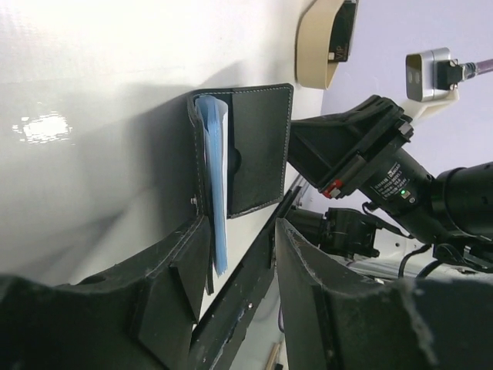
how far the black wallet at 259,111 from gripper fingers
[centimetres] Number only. 8.4
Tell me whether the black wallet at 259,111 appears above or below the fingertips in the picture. above
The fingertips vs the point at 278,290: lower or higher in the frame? higher
